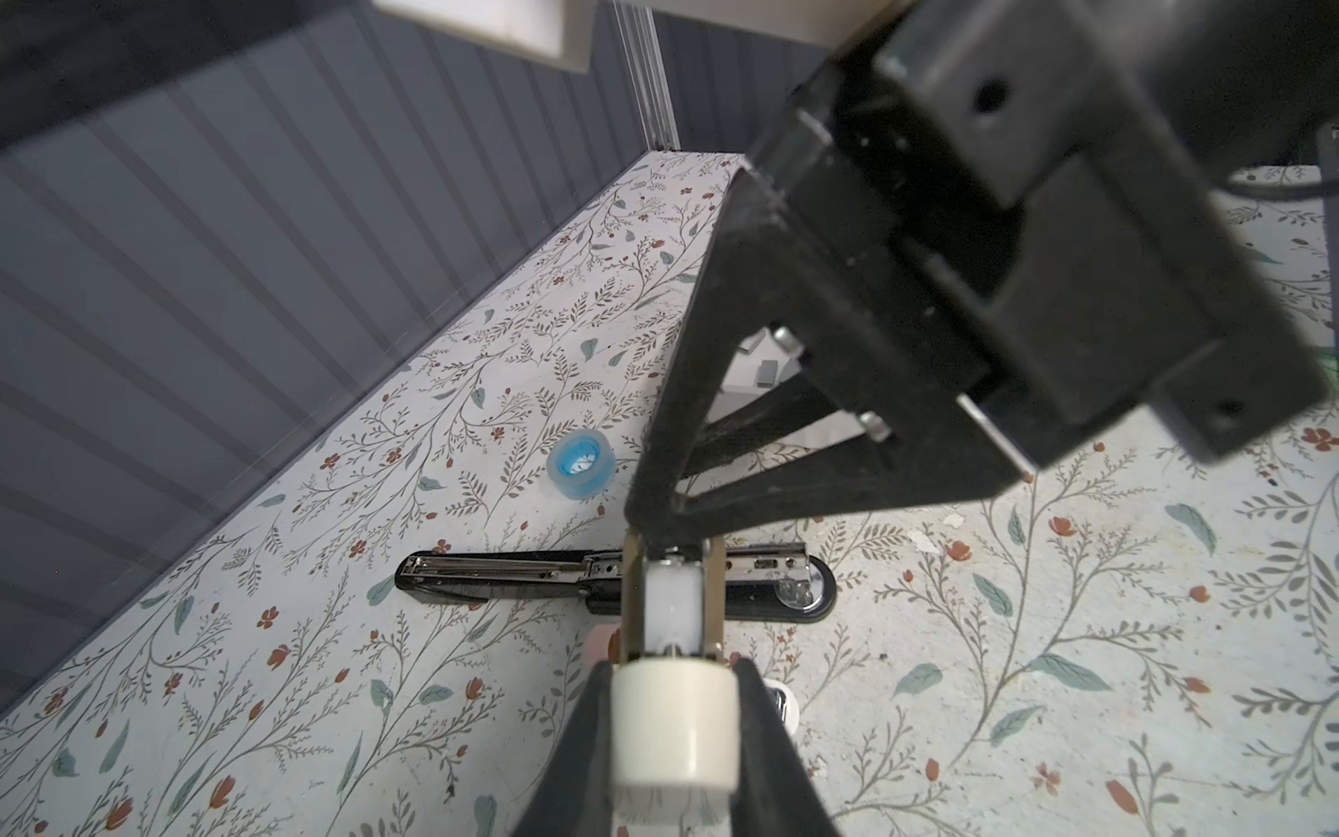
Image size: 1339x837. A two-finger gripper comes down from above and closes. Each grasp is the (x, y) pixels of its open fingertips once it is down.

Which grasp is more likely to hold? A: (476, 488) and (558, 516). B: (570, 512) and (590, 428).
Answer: B

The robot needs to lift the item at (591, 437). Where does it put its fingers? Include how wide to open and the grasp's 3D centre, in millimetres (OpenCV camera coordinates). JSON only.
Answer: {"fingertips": [[544, 495], [622, 441]], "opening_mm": 72, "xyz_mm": [-68, 37, 373]}

